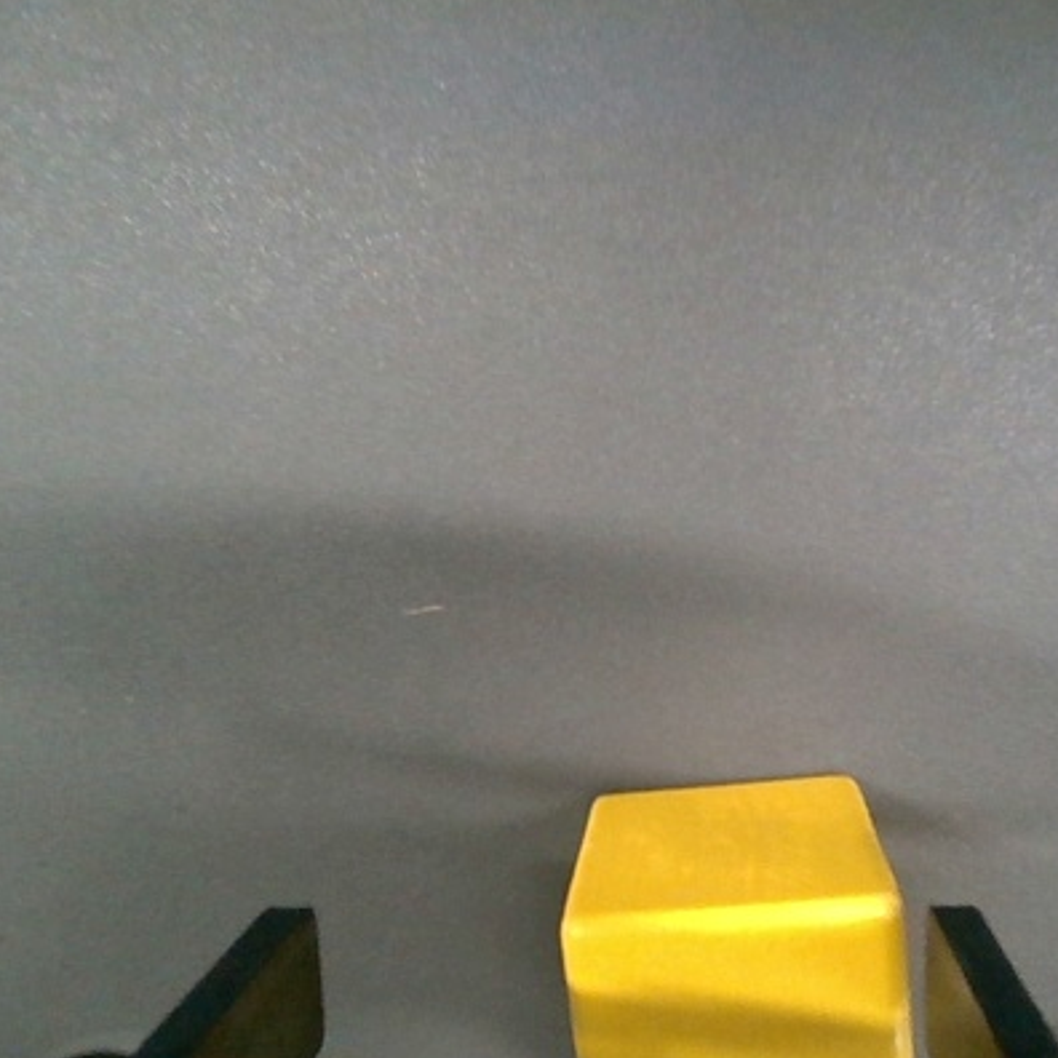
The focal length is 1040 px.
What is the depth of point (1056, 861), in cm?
19.6
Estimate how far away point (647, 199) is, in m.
0.179
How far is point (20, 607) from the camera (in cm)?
18.8
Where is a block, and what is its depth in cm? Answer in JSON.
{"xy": [738, 992], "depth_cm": 14.2}
